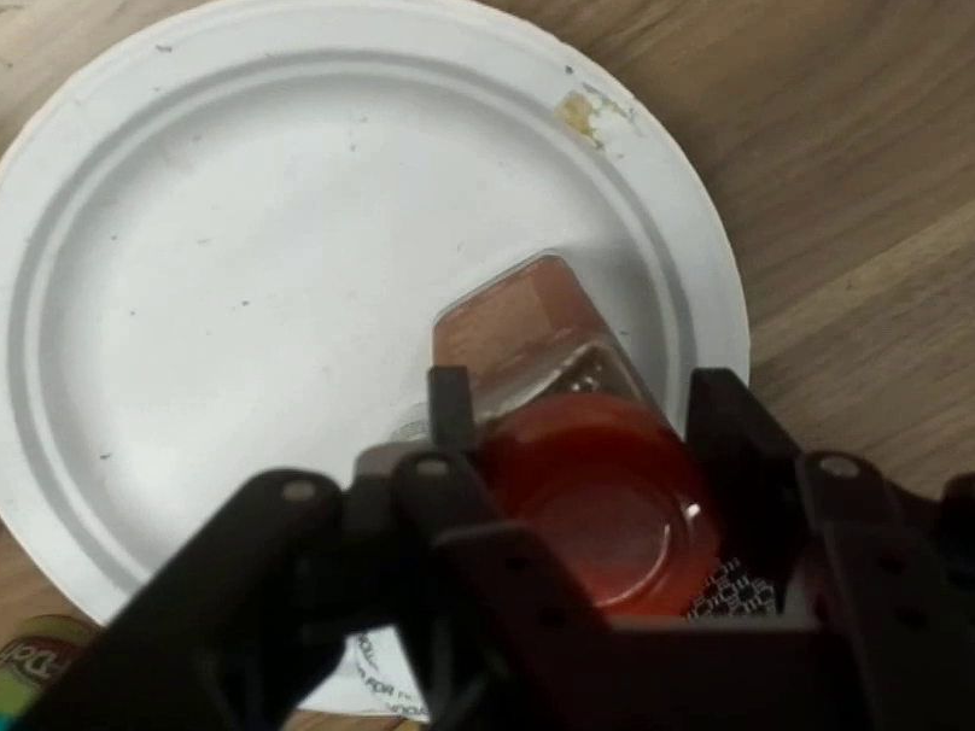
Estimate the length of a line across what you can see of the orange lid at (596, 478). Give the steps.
Real size ~ 4.3 cm
Edge pixels: (525, 406), (704, 587)
Size in the image = sqrt((704 - 525)**2 + (587 - 406)**2) = 255 px
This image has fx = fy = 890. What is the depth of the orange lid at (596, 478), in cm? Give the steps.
Distance from the camera = focal length * real size / size in the image = 890 * 4.3 / 255 = 15.0 cm
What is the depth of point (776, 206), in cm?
24.4
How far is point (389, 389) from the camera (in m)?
0.262
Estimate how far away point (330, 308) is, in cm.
25.4
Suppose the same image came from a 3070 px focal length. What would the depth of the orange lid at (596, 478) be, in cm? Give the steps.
Distance from the camera = focal length * real size / size in the image = 3070 * 4.3 / 255 = 51.8 cm
